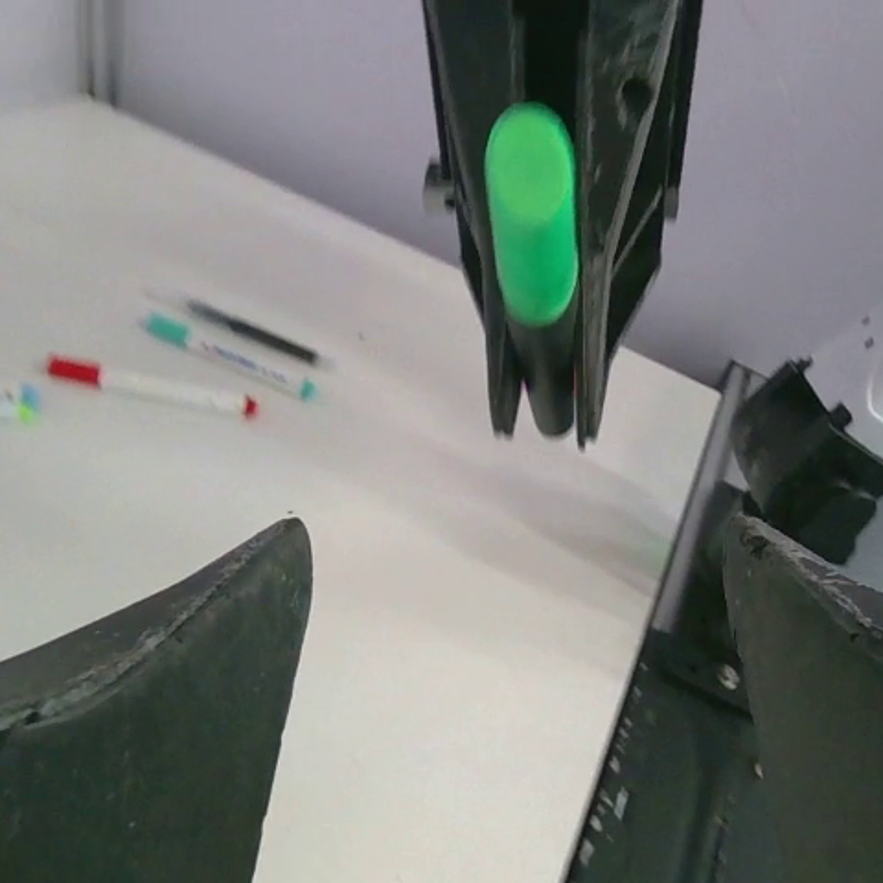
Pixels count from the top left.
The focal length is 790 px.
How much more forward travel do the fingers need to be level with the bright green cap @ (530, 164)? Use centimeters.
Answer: The bright green cap @ (530, 164) is 4.4 centimeters ahead.
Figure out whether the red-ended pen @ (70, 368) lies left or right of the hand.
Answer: Left, as far as I can tell.
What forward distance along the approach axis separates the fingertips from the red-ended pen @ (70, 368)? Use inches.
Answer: 10.1 inches ahead.
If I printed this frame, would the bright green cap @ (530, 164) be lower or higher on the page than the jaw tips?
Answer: The bright green cap @ (530, 164) is higher in the frame.
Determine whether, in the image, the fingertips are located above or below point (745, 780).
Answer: In the image, the fingertips are above point (745, 780).
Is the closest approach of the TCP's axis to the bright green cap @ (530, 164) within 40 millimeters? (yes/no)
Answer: no
